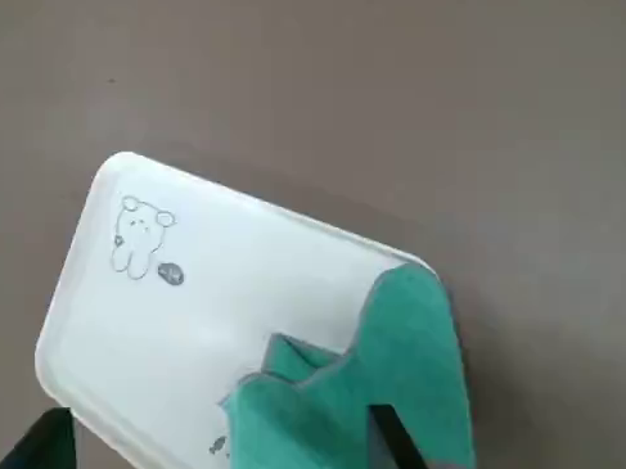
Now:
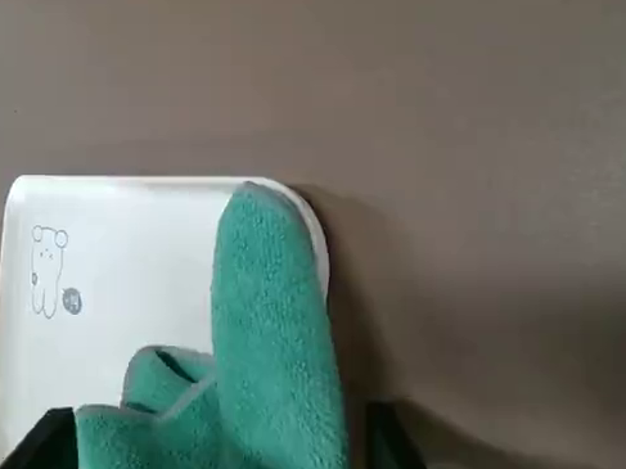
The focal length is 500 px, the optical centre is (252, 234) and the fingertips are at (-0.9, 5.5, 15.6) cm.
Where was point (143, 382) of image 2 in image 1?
[278, 359]
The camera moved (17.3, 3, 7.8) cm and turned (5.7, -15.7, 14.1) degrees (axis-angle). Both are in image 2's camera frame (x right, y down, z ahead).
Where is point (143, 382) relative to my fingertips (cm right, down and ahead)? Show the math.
Match in image 1: (278, 359)
Lens distortion: small
With the camera's turn undone = (278, 359) rotated by (-5.7, 15.7, -14.1) degrees = (463, 394)
Shift in x = 463 - 143 = 320 px
Pixels from centre = 463 - 252 = 211 px
Depth = (focal length × move right - pixels from centre × move ahead) / shift = (500 × 17.3 - 211 × 7.8) / 320 = (8650 - 1645.8) / 320 = 7004.2 / 320 = 21.9 cm
Right of the camera = (x - centre x) × depth / focal length = (143 - 252) × 21.9 / 500 = -4.8 cm
Down from the camera = (y - centre y) × depth / focal length = (382 - 234) × 21.9 / 500 = 6.5 cm
From the fingertips = (right, down, depth) - fingertips = (-4.8, 6.5, 21.9) - (-0.9, 5.5, 15.6) = (-3.9, 1.0, 6.3) cm
Would closing now pinch that exact spot? no
